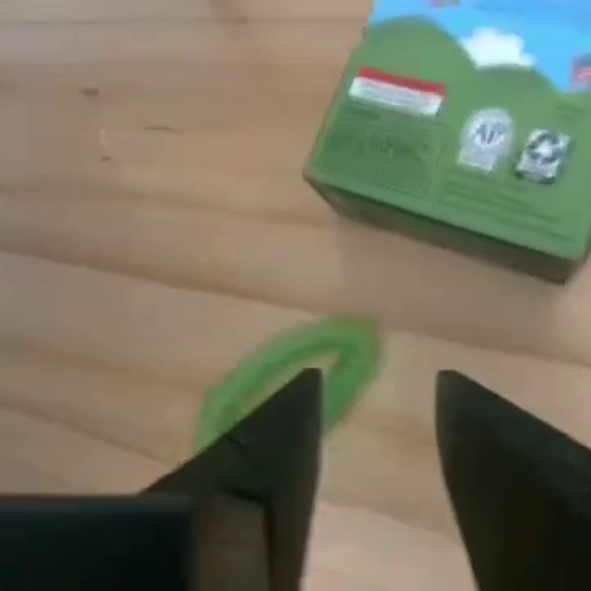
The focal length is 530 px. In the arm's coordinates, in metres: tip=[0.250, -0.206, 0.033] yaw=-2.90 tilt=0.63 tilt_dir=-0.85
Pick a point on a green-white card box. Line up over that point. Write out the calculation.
Green-white card box: pixel (483, 140)
Where the gripper would land: (424, 393)
Offset right in the image: about 0.021 m
Offset up in the image: about 0.060 m
Image right, in the arm's axes = (cos(yaw), sin(yaw)) = (cos(-2.90), sin(-2.90)) = (-0.971, -0.239)
Image up, in the arm's axes = (-sin(yaw), cos(yaw)) = (0.239, -0.971)
Move = offset right * image right + offset up * image up = 0.021 * (-0.971, -0.239) + 0.060 * (0.239, -0.971) = (-0.006, -0.063) m
Target = tip + move = (0.250, -0.206) + (-0.006, -0.063) = (0.244, -0.269) m
Distance to move = sqrt((-0.006)^2 + (-0.063)^2) = 0.063 m
Lined up before moving (within 0.02 m)? 0.063 >= 0.02, so no
